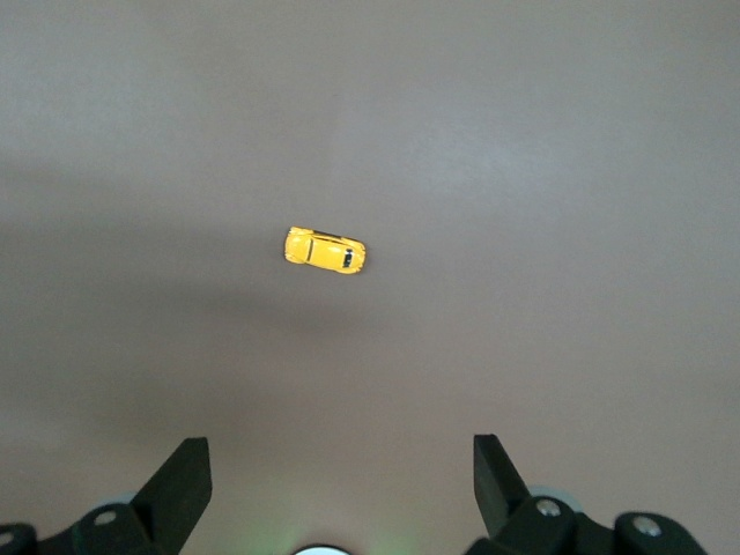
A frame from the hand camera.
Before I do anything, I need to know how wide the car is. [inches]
Side to side, the width of the car is about 1.7 inches.

